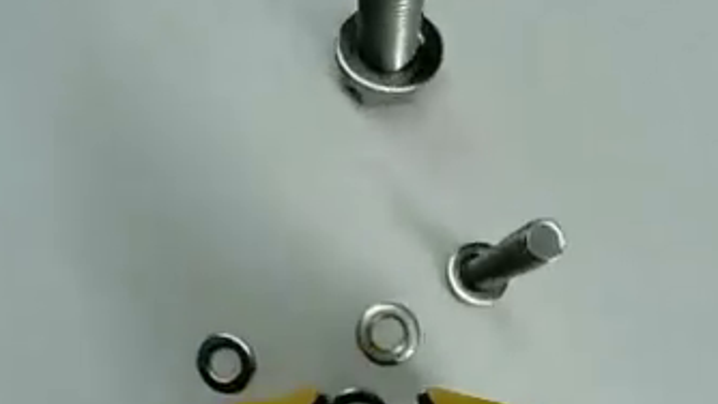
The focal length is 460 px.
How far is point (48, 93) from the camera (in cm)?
16.5
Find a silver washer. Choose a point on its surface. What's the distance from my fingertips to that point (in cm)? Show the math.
Where the fingertips would meet: pixel (393, 377), depth ≈ 12.8 cm
Silver washer: pixel (379, 314), depth ≈ 13.9 cm
Ahead = object depth - fingertip depth = 13.9 - 12.8 = 1.1 cm
Right of the fingertips ≈ -0.4 cm
Down from the fingertips ≈ -1.7 cm
Straight-line distance = sqrt(ahead^2 + right^2 + down^2) = sqrt(1.1^2 + (-0.4)^2 + (-1.7)^2) = 2.1 cm
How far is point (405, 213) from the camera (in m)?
0.148
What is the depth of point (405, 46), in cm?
13.5
